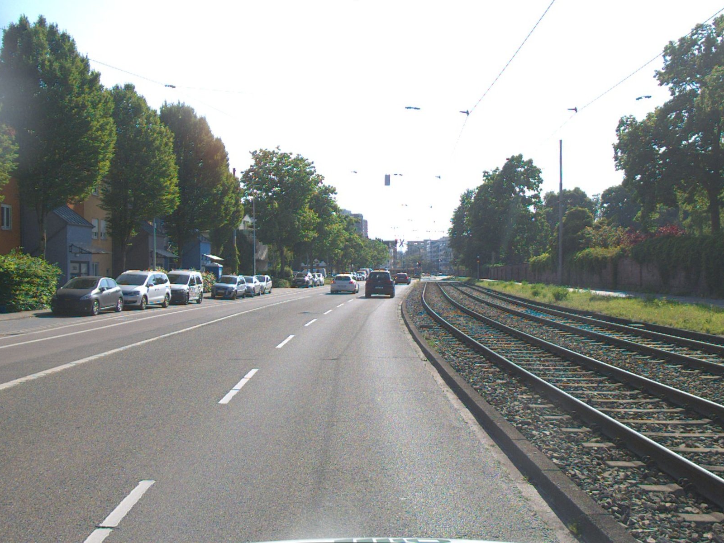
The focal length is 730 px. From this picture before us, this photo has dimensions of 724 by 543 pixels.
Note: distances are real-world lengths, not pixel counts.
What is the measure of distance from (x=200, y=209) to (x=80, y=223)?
1792 centimetres

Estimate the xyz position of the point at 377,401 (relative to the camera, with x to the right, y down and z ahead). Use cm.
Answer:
(18, 146, 866)

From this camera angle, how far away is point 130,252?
162ft

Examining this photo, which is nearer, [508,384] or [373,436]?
[373,436]

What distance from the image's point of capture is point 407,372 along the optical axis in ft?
36.6

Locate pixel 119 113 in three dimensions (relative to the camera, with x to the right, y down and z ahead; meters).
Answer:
(-14.44, -8.97, 43.32)

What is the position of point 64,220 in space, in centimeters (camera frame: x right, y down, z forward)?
(-1565, -256, 3819)

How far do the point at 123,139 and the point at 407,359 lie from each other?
34821 mm

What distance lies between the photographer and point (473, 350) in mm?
14552

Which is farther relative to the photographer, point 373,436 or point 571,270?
point 571,270

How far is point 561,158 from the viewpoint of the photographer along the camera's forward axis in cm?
6167

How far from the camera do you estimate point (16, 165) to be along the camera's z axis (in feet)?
105

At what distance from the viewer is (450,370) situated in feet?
35.9

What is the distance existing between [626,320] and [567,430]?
15.7 meters

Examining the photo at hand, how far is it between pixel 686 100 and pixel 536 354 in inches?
1373

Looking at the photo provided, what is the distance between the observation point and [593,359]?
39.6 feet

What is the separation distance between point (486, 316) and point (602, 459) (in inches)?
791

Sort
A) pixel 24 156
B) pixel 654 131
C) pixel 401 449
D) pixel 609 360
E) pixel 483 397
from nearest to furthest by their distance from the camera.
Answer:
pixel 401 449, pixel 483 397, pixel 609 360, pixel 24 156, pixel 654 131

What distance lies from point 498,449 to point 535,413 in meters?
1.56

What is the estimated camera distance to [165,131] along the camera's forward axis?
45.0 meters

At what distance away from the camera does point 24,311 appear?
29672mm

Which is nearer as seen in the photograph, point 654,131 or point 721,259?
point 721,259

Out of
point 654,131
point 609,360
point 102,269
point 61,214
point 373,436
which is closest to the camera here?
point 373,436
